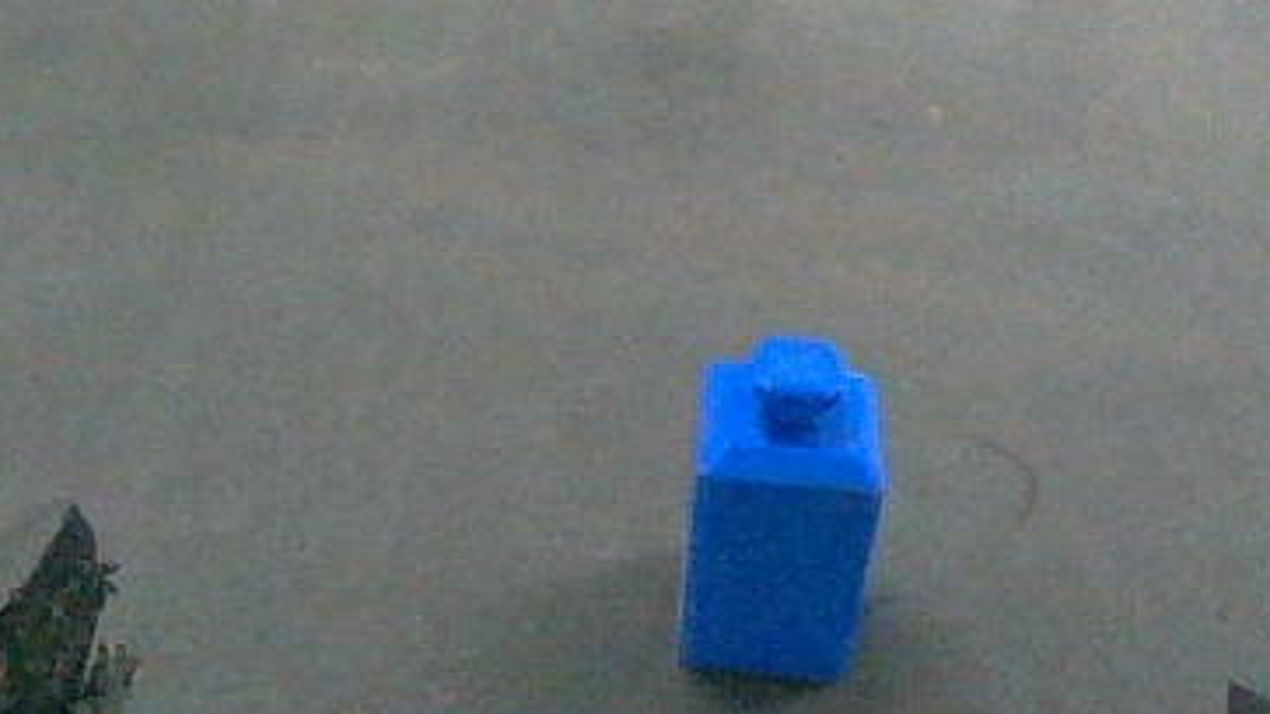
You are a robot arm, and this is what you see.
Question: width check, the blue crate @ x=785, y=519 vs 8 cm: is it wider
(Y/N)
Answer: N.

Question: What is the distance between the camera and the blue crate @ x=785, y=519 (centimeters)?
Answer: 35.0

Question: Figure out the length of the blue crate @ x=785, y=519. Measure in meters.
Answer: 0.092

